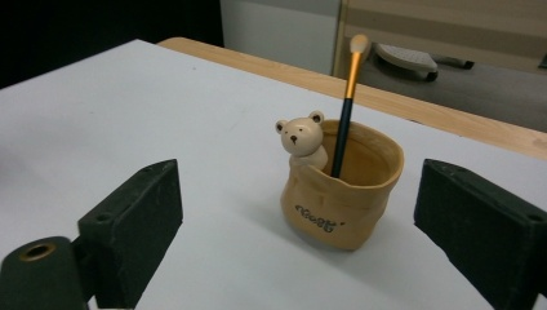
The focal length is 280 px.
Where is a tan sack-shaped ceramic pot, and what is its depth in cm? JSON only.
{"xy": [333, 207], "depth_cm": 18.8}
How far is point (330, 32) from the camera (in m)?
1.361
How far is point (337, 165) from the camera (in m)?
0.205
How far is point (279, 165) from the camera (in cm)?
29.5
